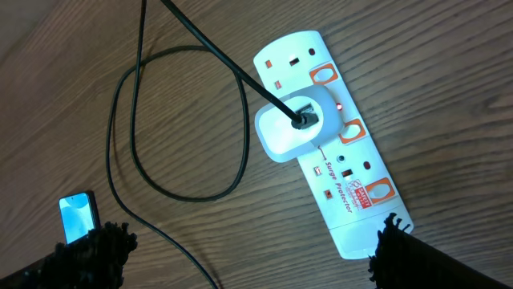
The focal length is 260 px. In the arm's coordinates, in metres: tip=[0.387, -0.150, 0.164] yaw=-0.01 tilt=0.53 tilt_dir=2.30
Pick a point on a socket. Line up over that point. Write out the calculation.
Socket: at (352, 185)
Spot straight below the gripper: (316, 176)
Error right in the image ≈ 0.030 m
Error up in the image ≈ -0.005 m
Image right, in the arm's axes = (cos(yaw), sin(yaw)) = (cos(-0.01), sin(-0.01)) = (1.000, -0.010)
Image up, in the arm's axes = (-sin(yaw), cos(yaw)) = (0.010, 1.000)
Move = error right * image right + error up * image up = 0.030 * (1.000, -0.010) + (-0.005) * (0.010, 1.000) = (0.030, -0.005) m
New position = tip + move = (0.387, -0.150) + (0.030, -0.005) = (0.417, -0.155) m
Distance to move = sqrt(0.030^2 + (-0.005)^2) = 0.030 m
Lined up before moving (within 0.02 m)? 0.030 >= 0.02, so no
